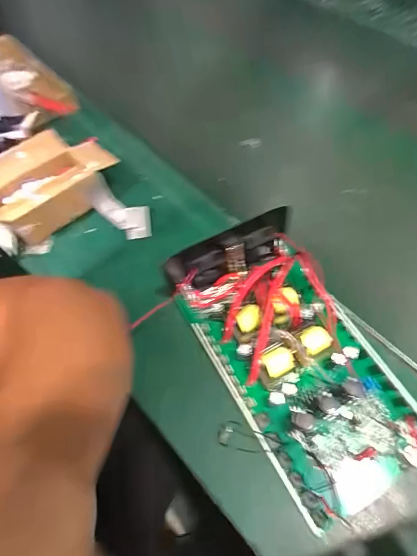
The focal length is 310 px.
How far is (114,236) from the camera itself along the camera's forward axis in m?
0.553

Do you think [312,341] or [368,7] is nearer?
[312,341]

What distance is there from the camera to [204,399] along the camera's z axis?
0.450 m

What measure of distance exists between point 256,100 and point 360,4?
66.4 cm

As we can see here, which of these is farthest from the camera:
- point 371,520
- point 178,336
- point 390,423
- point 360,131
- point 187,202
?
point 360,131

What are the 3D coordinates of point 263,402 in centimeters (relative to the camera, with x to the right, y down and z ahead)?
(7.0, 15.7, 36.6)

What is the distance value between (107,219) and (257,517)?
1.664 feet

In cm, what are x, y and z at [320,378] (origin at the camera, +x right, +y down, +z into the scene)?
(14.2, 12.9, 36.3)

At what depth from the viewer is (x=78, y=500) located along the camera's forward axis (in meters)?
0.118

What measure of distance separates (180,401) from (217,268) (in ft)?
0.665

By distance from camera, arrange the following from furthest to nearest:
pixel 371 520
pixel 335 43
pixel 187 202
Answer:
pixel 335 43 → pixel 187 202 → pixel 371 520

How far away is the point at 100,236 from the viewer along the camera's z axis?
554 millimetres

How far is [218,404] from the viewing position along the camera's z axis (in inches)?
17.56

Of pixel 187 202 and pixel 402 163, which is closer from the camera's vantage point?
pixel 187 202

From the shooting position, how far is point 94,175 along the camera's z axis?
0.567 meters

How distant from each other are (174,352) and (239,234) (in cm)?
19.0

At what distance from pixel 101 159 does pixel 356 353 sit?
49.4 centimetres

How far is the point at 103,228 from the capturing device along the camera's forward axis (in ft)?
1.857

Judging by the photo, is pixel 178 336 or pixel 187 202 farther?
pixel 187 202

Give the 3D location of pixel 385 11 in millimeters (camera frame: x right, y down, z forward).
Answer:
(544, -791, 983)

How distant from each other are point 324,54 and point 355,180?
529mm

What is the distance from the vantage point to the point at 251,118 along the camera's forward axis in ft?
5.753

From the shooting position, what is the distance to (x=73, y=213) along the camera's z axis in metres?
0.561
